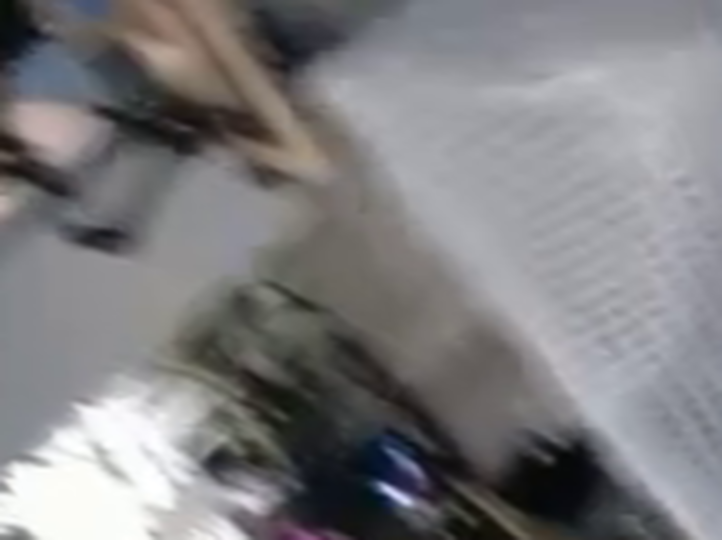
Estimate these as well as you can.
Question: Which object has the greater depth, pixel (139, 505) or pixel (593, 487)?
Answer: pixel (139, 505)

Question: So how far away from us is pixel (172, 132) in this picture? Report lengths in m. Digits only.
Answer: 2.87

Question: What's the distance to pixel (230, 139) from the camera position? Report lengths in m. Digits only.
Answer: 2.66

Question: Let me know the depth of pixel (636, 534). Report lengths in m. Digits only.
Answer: 3.50

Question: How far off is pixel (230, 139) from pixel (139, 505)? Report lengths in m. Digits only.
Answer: 2.24

